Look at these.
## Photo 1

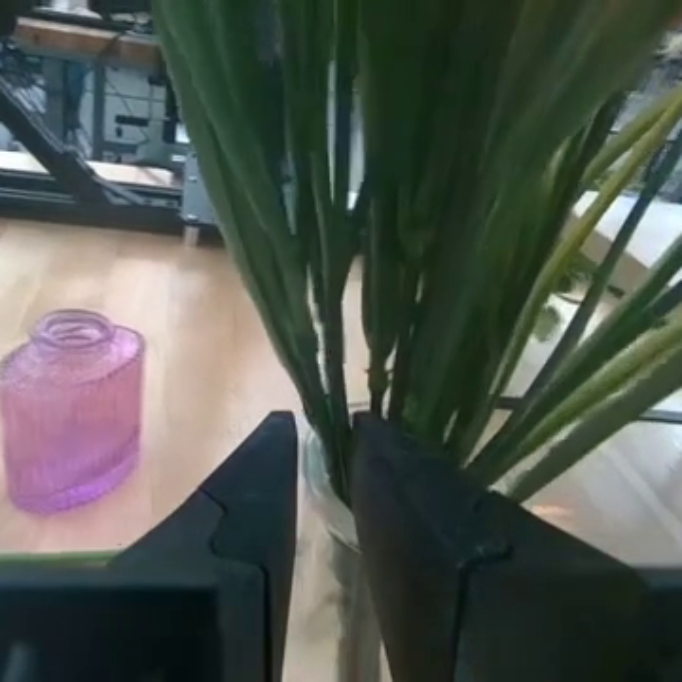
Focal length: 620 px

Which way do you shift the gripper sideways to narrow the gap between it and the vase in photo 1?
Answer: Left
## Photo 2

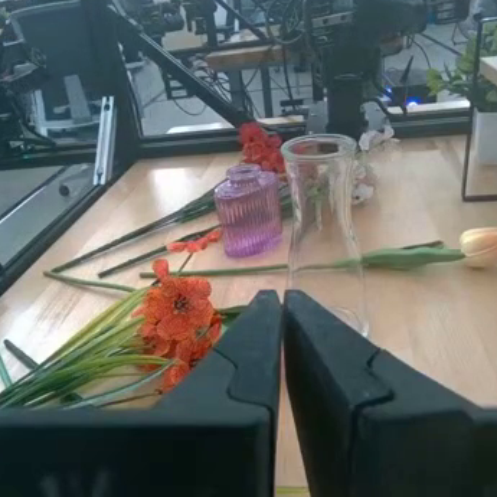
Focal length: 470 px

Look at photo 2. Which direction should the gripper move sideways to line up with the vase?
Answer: Right
